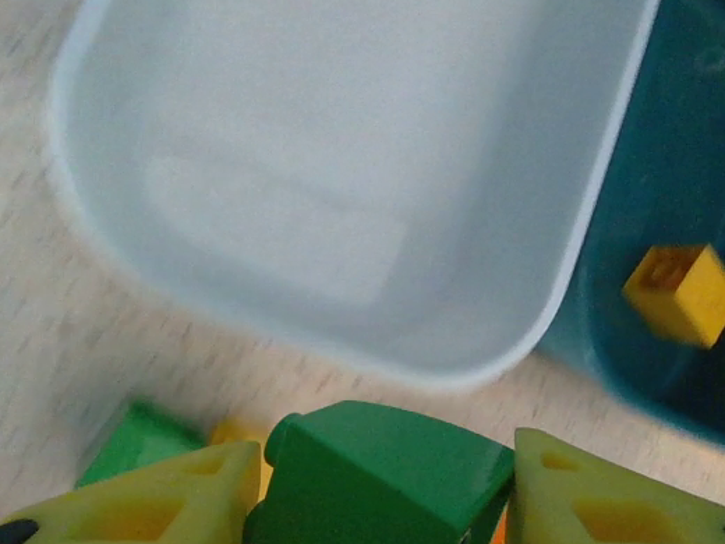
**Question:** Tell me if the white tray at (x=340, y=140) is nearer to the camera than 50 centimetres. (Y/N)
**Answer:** Y.

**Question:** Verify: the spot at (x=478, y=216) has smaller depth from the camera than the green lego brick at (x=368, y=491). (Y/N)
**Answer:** N.

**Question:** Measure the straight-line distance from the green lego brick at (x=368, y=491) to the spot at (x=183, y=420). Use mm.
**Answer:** It comes to 149 millimetres.

